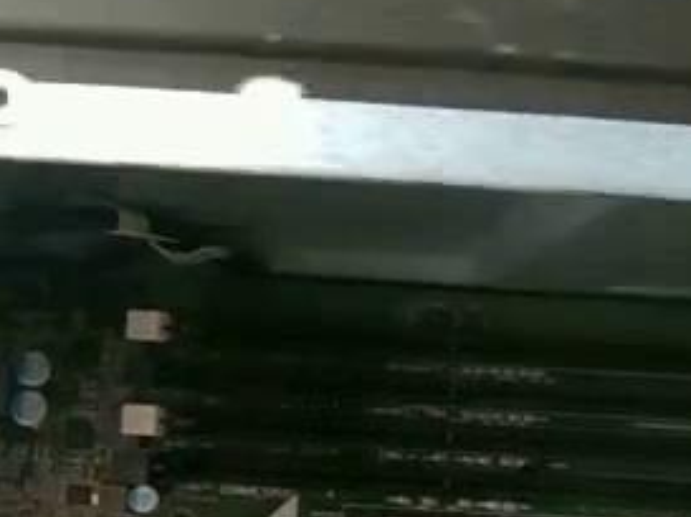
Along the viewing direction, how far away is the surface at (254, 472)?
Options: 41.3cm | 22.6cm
22.6cm
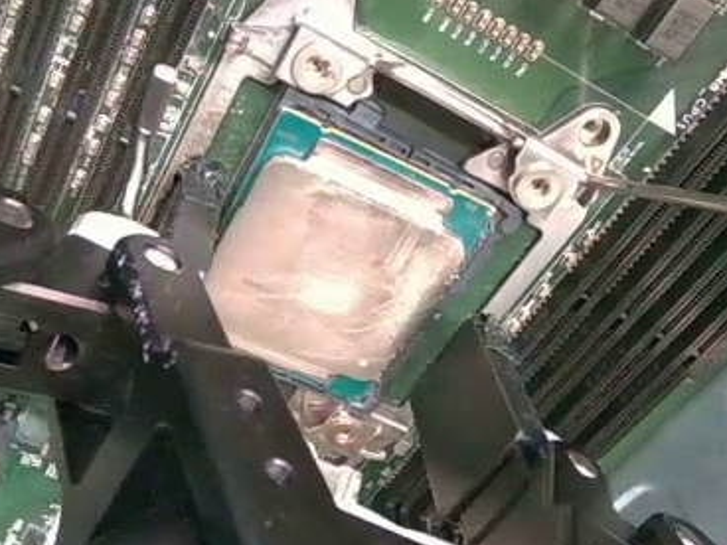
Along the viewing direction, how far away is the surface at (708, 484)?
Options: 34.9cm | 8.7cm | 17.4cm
17.4cm
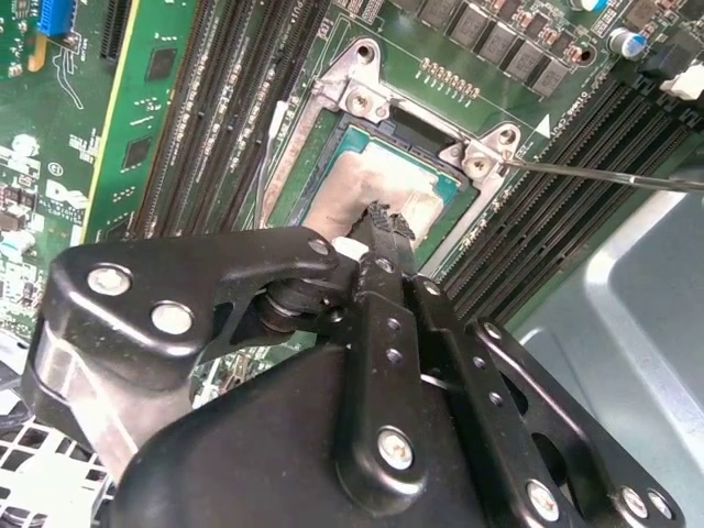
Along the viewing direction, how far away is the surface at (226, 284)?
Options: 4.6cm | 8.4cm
8.4cm
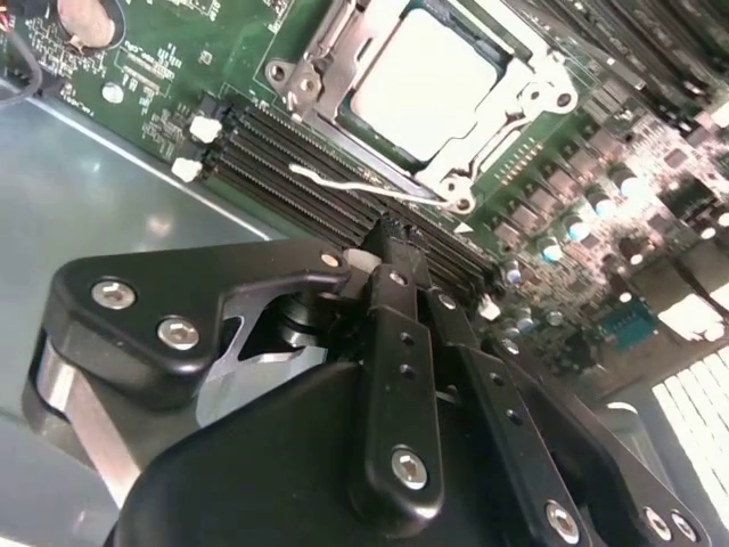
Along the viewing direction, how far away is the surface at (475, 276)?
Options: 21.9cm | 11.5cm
21.9cm
